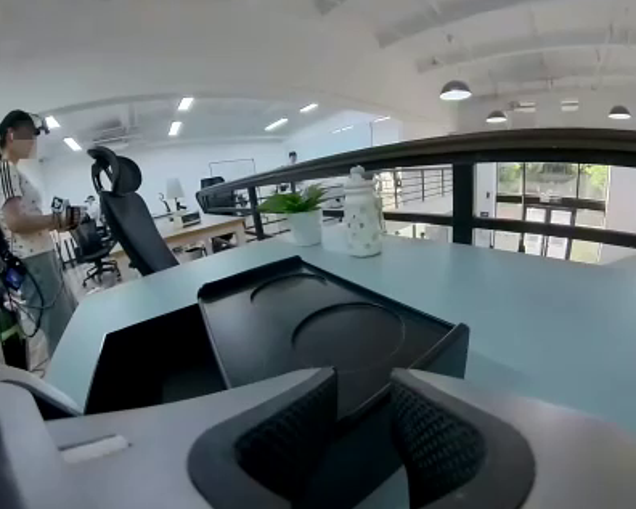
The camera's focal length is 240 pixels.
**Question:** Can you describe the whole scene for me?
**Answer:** A gripper with dark textured jaws is in front of a black tray with circular outlines on a pale blue-green table, where a potted plant and a white patterned bottle-like object also stand. A person wearing headgear stands at the left near a black office chair. Behind a dark railing, the bright white space has hanging lamps, more desks and a view down to glass doors and windows.

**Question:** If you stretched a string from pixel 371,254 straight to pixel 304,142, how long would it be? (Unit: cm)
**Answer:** ~539 cm

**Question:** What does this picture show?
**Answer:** A gripper's dark, textured jaws reach toward a black tray on a pale blue-green table in a bright, open office, with a person standing off to the left.

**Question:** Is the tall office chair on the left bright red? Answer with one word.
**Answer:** No

